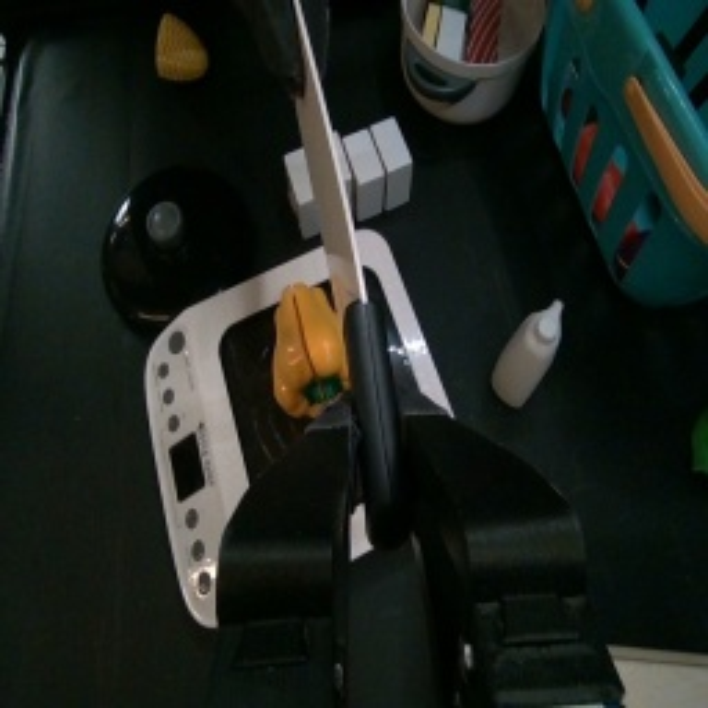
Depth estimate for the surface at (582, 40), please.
10.6in
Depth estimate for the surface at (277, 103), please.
15.2in
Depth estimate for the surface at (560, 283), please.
13.2in
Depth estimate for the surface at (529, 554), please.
2.8in
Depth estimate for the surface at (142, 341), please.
12.6in
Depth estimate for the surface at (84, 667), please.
10.2in
